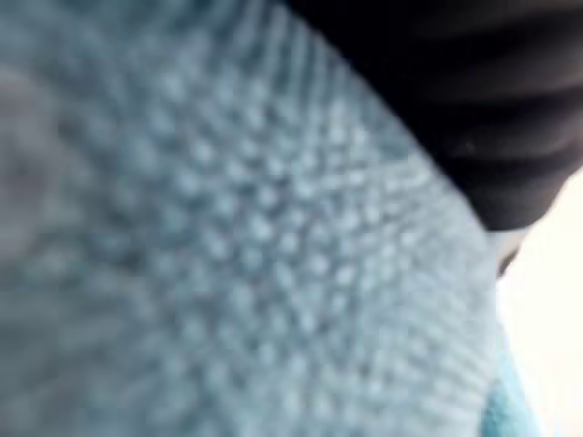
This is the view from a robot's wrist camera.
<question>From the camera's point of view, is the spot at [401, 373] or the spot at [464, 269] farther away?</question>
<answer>The spot at [464, 269]</answer>
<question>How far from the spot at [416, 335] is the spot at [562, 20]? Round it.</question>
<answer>~7cm</answer>
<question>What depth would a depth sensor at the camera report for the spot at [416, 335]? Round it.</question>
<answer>~6cm</answer>
